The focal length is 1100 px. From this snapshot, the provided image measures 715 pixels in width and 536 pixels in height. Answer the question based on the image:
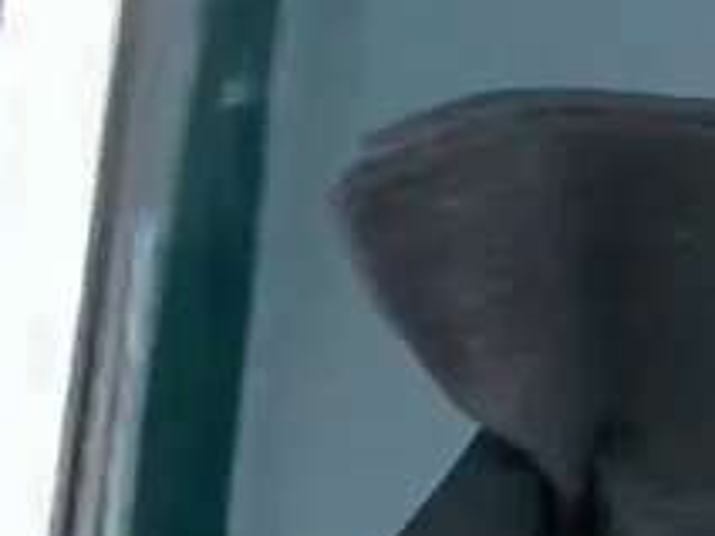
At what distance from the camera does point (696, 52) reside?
0.207 meters

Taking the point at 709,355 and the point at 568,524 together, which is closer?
the point at 568,524

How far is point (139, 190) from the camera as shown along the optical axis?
27.3 centimetres

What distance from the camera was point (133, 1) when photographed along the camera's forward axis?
11.25 inches

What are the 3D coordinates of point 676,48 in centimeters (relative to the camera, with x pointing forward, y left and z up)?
(20.9, -6.3, 4.3)

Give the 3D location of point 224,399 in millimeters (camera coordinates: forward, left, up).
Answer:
(269, 31, -32)

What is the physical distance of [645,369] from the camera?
125mm

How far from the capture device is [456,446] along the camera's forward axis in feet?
0.756

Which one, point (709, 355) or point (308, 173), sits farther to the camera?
point (308, 173)

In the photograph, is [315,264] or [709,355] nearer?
[709,355]

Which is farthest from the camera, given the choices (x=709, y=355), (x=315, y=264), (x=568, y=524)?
(x=315, y=264)

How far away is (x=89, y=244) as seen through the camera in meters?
0.288

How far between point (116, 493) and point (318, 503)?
0.050 meters

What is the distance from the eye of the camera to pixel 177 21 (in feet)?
0.889

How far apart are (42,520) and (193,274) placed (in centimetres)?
8.0

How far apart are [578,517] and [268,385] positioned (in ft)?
0.589

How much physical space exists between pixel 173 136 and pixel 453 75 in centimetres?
7.0

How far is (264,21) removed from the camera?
27.1cm

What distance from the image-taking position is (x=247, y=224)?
0.887 feet

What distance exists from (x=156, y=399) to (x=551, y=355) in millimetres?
170

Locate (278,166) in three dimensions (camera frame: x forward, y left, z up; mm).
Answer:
(270, 19, 25)

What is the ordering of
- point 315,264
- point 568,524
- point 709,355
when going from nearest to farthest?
point 568,524 → point 709,355 → point 315,264
